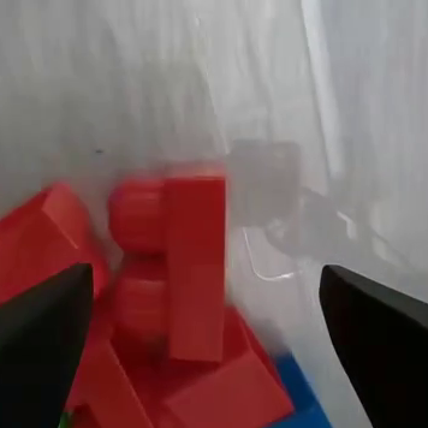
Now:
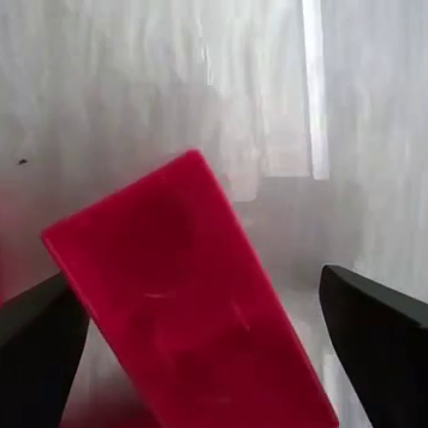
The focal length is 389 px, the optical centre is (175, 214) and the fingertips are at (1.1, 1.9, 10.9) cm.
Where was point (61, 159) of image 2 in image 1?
[127, 148]
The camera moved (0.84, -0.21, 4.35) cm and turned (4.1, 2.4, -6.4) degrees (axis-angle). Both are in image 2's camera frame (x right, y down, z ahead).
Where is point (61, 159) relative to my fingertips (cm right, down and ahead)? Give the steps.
In image 1: (127, 148)
Lens distortion: small
Without the rotation = (127, 148) rotated by (-4.1, -2.4, 6.4) degrees = (117, 170)
Shift in x = 117 - 61 = 56 px
Pixels from centre = 117 - 175 = -58 px
Depth = (focal length * move right - pixels from centre * move ahead) / shift = (389 * 0.84 - (-58) * 4.35) / 56 = (326.76 - (-252.3)) / 56 = 579.06 / 56 = 10.3 cm
Right of the camera = (x - centre x) * depth / focal length = (61 - 175) * 10.3 / 389 = -3.0 cm
Down from the camera = (y - centre y) * depth / focal length = (159 - 214) * 10.3 / 389 = -1.5 cm
From the fingertips = (right, down, depth) - fingertips = (-3.0, -1.5, 10.3) - (1.1, 1.9, 10.9) = (-4.1, -3.4, -0.6) cm
If I closed now, would that point be between the fingertips? no
